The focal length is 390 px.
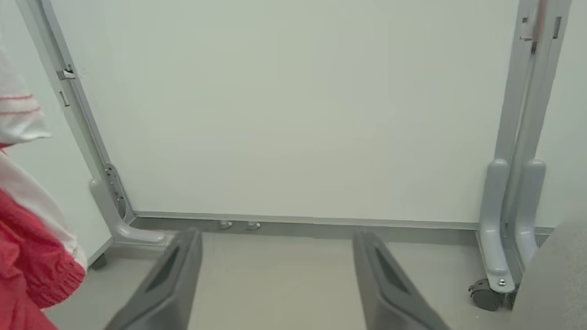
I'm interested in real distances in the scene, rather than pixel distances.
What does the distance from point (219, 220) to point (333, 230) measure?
33.3cm

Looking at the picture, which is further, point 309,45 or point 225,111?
point 225,111

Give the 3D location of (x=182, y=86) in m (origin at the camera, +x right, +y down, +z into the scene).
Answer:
(-0.255, -0.179, 0.883)

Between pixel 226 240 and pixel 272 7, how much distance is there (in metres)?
0.599

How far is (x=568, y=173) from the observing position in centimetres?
78.1

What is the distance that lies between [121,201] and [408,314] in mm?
1113

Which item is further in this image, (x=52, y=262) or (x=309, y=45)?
(x=309, y=45)

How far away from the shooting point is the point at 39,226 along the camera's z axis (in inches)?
7.50

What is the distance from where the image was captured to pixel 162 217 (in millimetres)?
1081

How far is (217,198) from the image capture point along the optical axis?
1.004m

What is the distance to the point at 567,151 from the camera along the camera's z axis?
2.514 ft

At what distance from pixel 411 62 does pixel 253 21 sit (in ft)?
1.039

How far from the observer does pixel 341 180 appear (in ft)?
2.960

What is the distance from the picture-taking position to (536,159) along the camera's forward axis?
0.784 meters

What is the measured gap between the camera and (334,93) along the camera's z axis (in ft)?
2.685

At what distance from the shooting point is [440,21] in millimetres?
725

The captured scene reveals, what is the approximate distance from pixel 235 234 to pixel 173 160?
0.887ft

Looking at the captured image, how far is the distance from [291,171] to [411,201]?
284mm

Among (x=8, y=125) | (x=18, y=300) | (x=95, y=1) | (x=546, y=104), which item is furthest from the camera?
(x=95, y=1)

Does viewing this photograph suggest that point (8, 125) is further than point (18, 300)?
No

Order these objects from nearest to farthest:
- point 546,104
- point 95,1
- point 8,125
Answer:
point 8,125 < point 546,104 < point 95,1

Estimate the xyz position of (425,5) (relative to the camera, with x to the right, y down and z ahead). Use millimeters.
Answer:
(229, -277, 719)

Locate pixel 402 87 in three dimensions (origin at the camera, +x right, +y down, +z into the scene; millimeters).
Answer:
(212, -148, 786)
